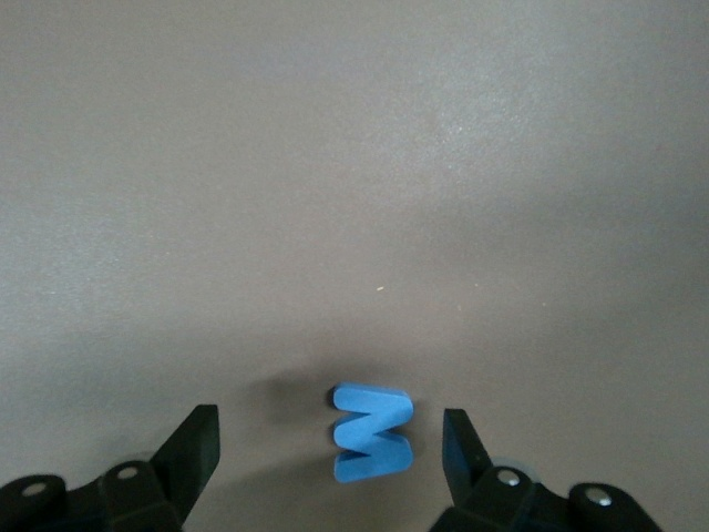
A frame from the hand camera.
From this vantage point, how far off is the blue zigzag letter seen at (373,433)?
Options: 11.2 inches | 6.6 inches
6.6 inches
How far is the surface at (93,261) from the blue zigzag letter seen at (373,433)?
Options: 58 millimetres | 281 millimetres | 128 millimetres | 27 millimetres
128 millimetres
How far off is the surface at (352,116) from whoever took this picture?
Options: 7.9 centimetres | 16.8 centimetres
16.8 centimetres
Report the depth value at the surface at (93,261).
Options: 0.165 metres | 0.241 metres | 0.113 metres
0.165 metres
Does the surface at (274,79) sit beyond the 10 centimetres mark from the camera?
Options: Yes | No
Yes
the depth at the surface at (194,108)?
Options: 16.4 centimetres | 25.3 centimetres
16.4 centimetres
